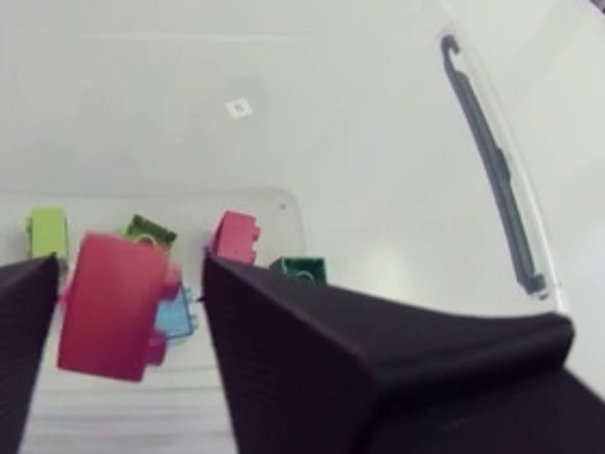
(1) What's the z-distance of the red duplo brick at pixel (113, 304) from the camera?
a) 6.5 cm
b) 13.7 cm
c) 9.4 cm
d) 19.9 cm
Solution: c) 9.4 cm
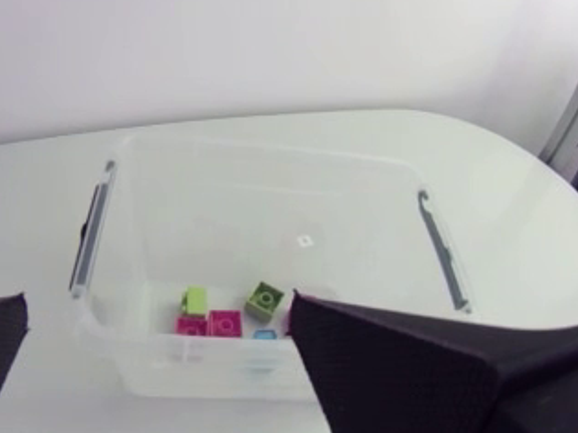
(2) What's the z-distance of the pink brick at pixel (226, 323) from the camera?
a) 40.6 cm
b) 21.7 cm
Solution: a) 40.6 cm
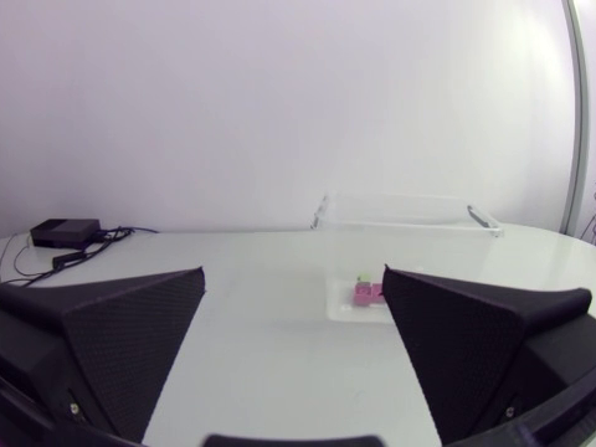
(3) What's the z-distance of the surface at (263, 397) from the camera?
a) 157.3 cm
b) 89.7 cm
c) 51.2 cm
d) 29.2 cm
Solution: d) 29.2 cm
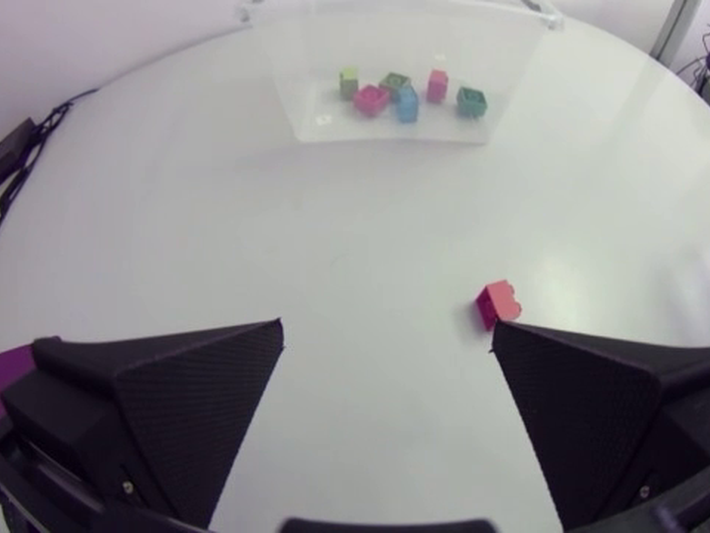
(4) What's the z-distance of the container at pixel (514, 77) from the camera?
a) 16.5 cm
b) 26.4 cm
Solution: b) 26.4 cm
